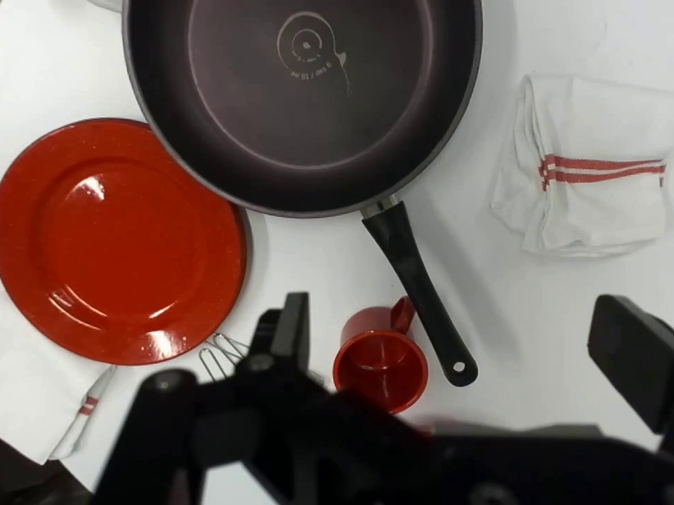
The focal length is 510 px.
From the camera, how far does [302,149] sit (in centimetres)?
52.3

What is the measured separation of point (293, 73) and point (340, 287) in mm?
226

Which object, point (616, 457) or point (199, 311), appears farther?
point (199, 311)

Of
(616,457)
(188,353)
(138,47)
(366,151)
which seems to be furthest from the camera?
(188,353)

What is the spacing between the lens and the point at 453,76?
0.48 m

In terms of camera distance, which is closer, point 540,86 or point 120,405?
point 540,86

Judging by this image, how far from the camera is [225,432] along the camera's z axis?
0.11 meters

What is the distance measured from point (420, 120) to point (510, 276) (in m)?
0.19

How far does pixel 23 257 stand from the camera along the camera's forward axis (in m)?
0.55

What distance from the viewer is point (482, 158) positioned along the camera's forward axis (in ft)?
1.71

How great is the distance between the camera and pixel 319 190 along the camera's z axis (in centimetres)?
50.9

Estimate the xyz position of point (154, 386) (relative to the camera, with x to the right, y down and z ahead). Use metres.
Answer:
(-0.036, 0.027, 0.104)

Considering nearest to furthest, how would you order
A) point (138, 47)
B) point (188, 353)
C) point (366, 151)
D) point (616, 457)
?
point (616, 457) → point (138, 47) → point (366, 151) → point (188, 353)

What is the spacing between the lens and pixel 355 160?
522mm

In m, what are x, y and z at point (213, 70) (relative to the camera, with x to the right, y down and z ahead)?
(-0.121, -0.178, 0.508)

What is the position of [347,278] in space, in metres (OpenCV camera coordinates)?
(0.011, 0.028, 0.559)

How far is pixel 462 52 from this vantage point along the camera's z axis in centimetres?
47.2

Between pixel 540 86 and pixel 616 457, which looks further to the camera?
pixel 540 86

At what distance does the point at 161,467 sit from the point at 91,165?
50.3 centimetres

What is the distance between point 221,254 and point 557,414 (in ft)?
1.39

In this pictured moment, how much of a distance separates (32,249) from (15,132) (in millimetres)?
121

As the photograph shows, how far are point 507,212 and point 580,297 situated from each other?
0.13 meters

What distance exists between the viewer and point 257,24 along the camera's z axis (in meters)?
0.50
